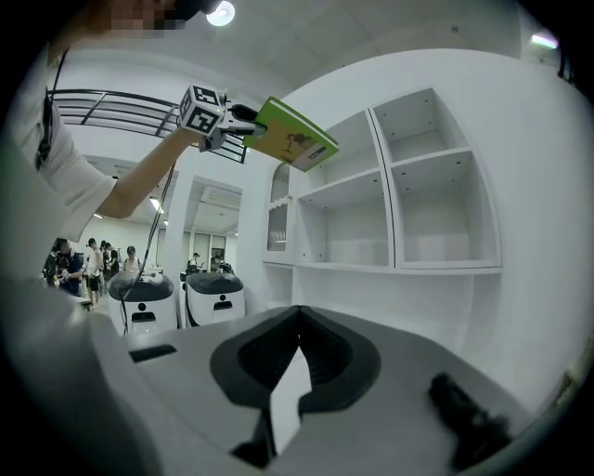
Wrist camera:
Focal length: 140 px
The book near (x=295, y=136) is how far from the surface at (x=407, y=254)?
[A] 60.3 cm
[B] 632.7 cm
[C] 288.9 cm
[D] 131.9 cm
Answer:
A
the depth at the book near (x=295, y=136)?
[A] 17.0 cm
[B] 32.9 cm
[C] 8.8 cm
Answer:
B
Camera-to-surface at (x=220, y=254) range?
[A] 421.0 cm
[B] 217.0 cm
Answer:
A
Give me the direct distance from the surface at (x=332, y=201) to the surface at (x=220, y=254).
[A] 451.1 cm
[B] 917.7 cm
Answer:
A
The surface at (x=297, y=308) vs the surface at (x=298, y=255), which is nearer the lens?
[A] the surface at (x=297, y=308)
[B] the surface at (x=298, y=255)
Answer:
A
which is nearer, the surface at (x=407, y=254) or the surface at (x=343, y=276)
[A] the surface at (x=343, y=276)
[B] the surface at (x=407, y=254)
Answer:
B
